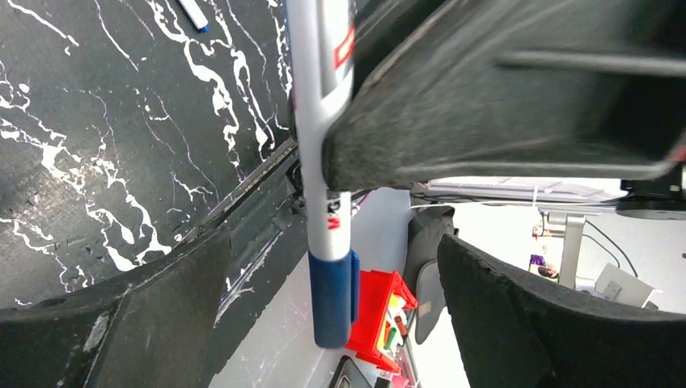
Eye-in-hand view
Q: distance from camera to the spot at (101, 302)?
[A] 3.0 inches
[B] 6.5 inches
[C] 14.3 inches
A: A
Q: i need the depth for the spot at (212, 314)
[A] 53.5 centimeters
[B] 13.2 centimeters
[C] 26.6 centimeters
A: B
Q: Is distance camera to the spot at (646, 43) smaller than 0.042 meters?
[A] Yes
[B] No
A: B
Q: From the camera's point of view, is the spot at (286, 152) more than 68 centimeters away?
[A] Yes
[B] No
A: B
